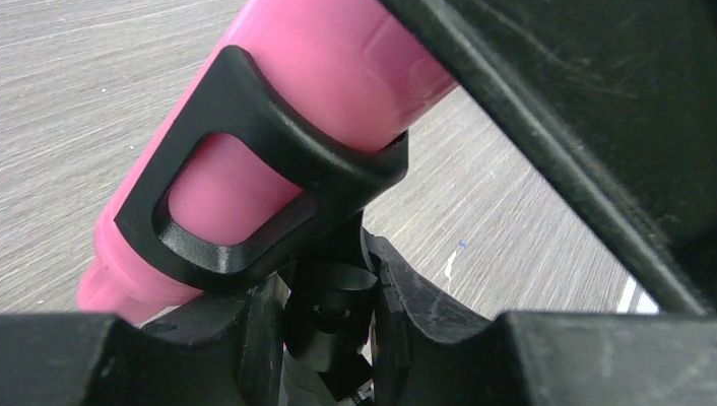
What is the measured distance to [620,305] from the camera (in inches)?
17.98

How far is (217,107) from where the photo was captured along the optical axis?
0.219 feet

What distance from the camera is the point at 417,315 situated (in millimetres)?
81

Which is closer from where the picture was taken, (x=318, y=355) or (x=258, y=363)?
(x=258, y=363)

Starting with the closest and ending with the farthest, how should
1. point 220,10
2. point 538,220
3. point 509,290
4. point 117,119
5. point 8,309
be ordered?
point 8,309 → point 117,119 → point 509,290 → point 220,10 → point 538,220

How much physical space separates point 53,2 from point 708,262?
45.1 cm

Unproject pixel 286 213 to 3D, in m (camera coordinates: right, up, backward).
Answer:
(-0.013, -0.002, -0.079)

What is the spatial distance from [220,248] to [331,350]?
0.043 m

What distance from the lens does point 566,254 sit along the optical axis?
18.19 inches

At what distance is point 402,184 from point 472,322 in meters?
0.339

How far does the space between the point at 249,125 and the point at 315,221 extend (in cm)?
2.0

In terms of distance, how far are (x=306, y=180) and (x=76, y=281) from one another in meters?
0.243

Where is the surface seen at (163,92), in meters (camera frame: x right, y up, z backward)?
(-0.160, 0.090, -0.348)

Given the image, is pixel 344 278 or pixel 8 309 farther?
pixel 8 309

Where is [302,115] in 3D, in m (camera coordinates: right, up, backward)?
(-0.009, 0.013, -0.067)

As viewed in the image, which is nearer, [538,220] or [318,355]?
[318,355]

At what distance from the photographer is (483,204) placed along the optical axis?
447mm

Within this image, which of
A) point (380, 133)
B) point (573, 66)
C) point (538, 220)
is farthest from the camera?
point (538, 220)

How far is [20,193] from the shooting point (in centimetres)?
26.0

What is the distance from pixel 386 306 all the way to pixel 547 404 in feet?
0.192

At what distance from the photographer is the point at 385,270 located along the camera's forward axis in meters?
0.110

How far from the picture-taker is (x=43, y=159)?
277 mm

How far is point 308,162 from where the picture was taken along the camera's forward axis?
0.069 metres
